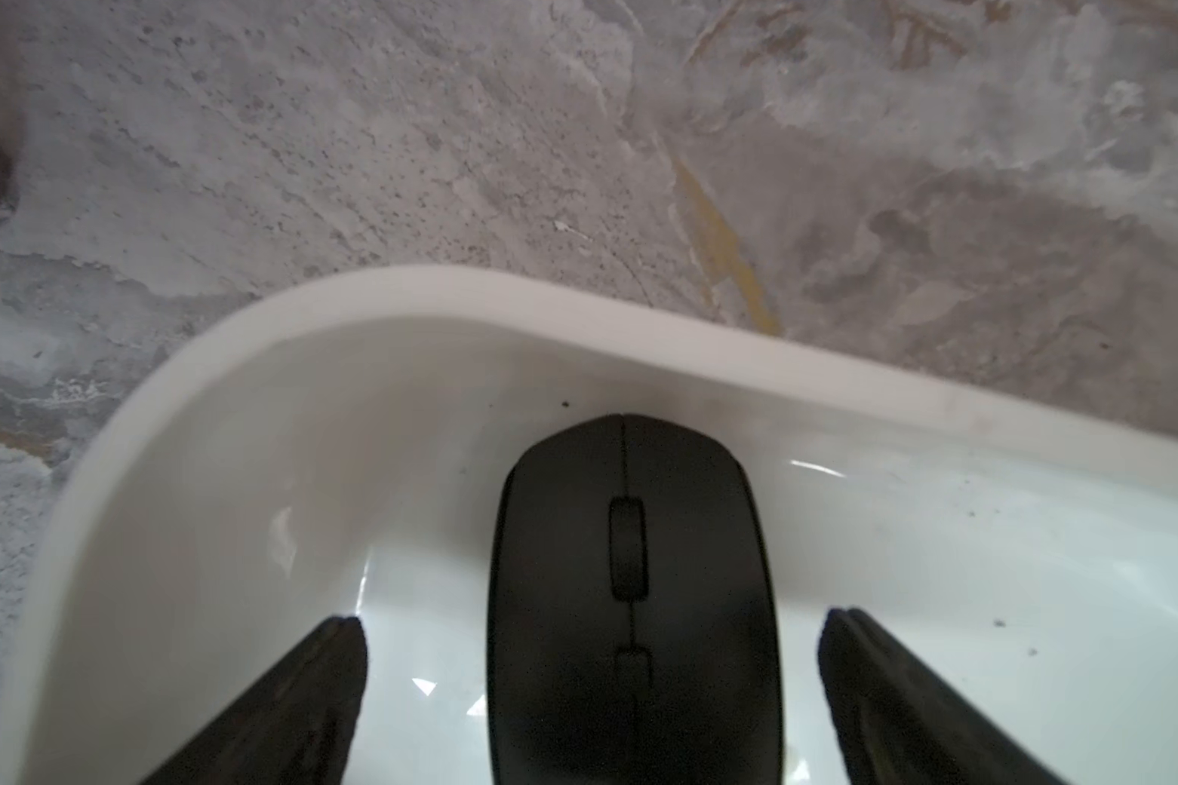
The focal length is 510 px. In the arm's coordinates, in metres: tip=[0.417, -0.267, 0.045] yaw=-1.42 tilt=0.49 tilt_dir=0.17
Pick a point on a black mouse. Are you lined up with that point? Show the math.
Black mouse: at (633, 670)
Spot straight below the gripper: (593, 629)
Offset right in the picture ~ 0.006 m
Offset up in the picture ~ 0.001 m
Picture right, in the arm's axes = (cos(yaw), sin(yaw)) = (cos(-1.42), sin(-1.42)) = (0.150, -0.989)
Picture up, in the arm's axes = (-sin(yaw), cos(yaw)) = (0.989, 0.150)
Move = offset right * picture right + offset up * picture up = 0.006 * (0.150, -0.989) + 0.001 * (0.989, 0.150) = (0.002, -0.006) m
Target = tip + move = (0.417, -0.267) + (0.002, -0.006) = (0.419, -0.273) m
Length of the move = sqrt(0.002**2 + (-0.006)**2) = 0.006 m
Lined up (within 0.02 m)? 0.006 < 0.02, so yes
